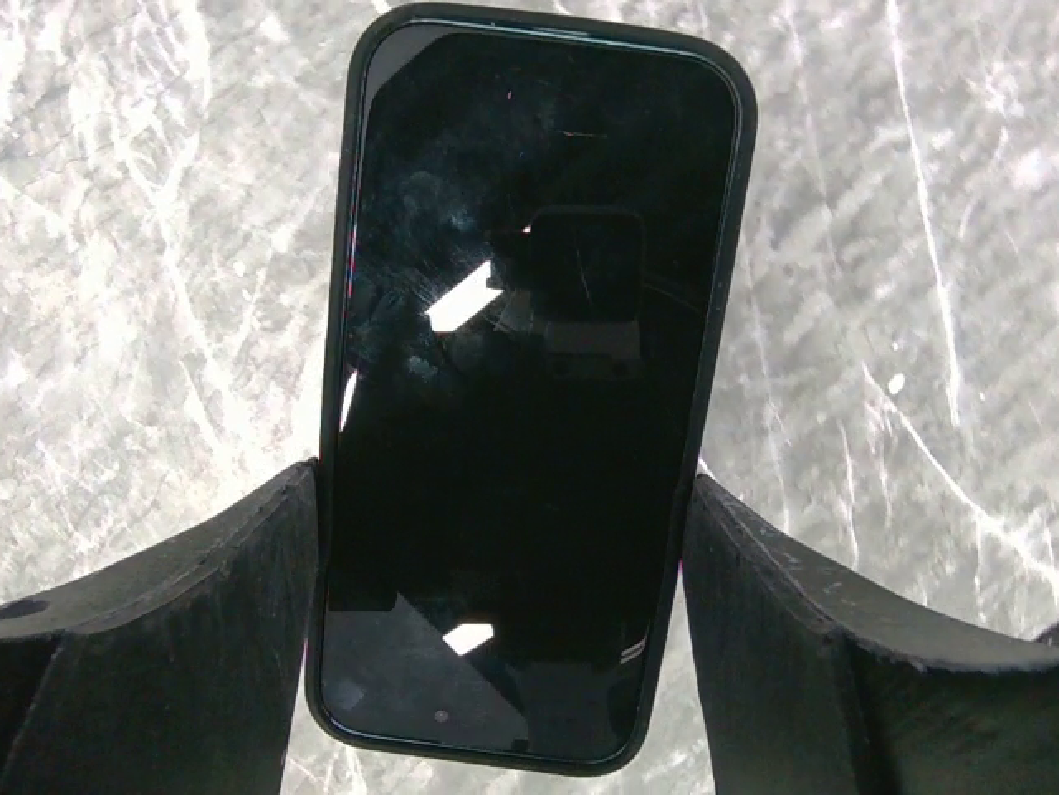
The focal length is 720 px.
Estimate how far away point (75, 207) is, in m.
0.26
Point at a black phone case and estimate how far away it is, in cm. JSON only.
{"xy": [586, 32], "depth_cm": 12.4}
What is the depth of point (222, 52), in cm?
25.7
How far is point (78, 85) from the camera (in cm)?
25.4
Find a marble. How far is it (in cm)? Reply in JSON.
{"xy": [977, 421], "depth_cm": 29.6}
